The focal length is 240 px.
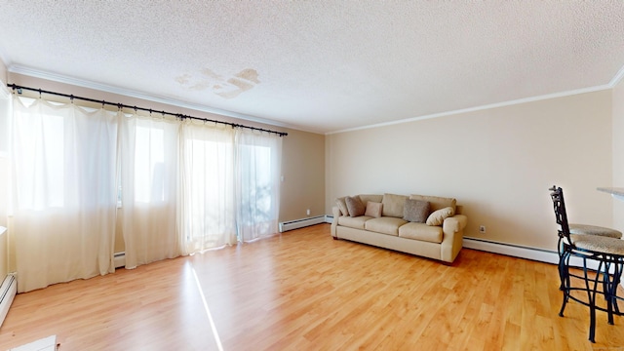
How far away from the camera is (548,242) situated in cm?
347

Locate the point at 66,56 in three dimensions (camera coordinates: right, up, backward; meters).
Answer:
(-2.40, 1.17, -2.33)

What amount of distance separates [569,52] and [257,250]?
4.52 metres

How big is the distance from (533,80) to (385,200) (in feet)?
9.26

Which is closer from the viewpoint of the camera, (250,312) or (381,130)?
(250,312)

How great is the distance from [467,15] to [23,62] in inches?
165

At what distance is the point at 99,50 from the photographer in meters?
2.21

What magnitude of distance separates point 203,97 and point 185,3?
6.75 feet

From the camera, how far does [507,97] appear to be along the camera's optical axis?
3.56 m

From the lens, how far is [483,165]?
4012mm

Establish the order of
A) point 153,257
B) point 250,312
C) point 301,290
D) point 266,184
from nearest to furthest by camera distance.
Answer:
point 250,312
point 301,290
point 153,257
point 266,184

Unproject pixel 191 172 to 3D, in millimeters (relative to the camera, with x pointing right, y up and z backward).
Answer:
(-1957, 55, -3871)

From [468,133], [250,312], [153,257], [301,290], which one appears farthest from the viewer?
[468,133]

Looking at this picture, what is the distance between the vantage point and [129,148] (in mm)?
3275

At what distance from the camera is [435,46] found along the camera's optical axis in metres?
2.13

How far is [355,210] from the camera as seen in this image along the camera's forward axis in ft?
15.5

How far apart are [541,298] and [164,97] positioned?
5.29 meters

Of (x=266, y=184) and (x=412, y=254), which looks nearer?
(x=412, y=254)

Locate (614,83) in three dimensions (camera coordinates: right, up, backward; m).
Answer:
(3.74, 1.14, -2.94)

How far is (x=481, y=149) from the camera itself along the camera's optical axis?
13.2 ft

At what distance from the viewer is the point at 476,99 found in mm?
3654

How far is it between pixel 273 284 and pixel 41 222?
2720 mm

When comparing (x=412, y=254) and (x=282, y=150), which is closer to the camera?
(x=412, y=254)
